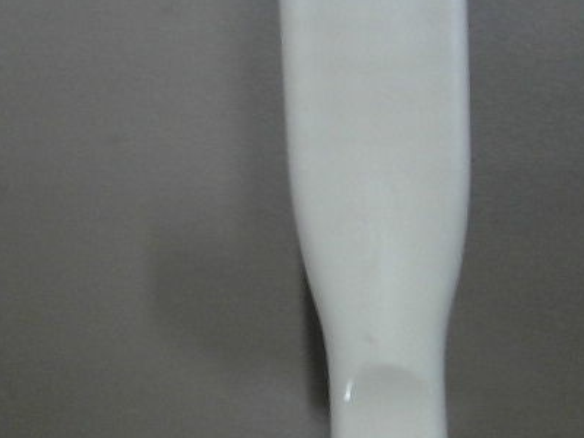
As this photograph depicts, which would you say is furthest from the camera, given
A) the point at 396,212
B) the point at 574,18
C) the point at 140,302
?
the point at 140,302

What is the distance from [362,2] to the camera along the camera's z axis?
0.12 metres

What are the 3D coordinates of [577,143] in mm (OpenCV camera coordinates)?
(91, -24, 211)

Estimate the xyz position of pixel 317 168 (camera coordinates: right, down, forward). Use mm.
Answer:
(5, -9, 124)

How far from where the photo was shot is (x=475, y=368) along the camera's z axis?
0.715 ft

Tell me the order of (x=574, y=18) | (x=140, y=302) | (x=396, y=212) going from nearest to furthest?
(x=396, y=212), (x=574, y=18), (x=140, y=302)

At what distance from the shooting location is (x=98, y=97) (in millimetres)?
237

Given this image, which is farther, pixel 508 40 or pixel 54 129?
pixel 54 129

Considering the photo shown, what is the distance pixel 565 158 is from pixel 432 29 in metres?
0.11

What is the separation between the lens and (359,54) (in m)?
0.12

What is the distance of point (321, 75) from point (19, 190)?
0.516ft

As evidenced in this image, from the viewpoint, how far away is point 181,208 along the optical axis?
0.765ft

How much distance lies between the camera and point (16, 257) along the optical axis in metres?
0.24

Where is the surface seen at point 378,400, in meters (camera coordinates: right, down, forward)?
(0.016, 0.033, 0.122)

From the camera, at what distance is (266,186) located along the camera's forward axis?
228 millimetres

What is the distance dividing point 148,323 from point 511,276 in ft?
0.40

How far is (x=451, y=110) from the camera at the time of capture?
0.12m

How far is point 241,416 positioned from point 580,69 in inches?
6.28

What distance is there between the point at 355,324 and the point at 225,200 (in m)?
0.12

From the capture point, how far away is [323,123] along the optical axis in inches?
4.86

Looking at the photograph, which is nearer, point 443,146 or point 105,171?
point 443,146

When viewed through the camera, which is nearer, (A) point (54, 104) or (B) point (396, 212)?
(B) point (396, 212)

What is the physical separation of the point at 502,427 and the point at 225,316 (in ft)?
0.32
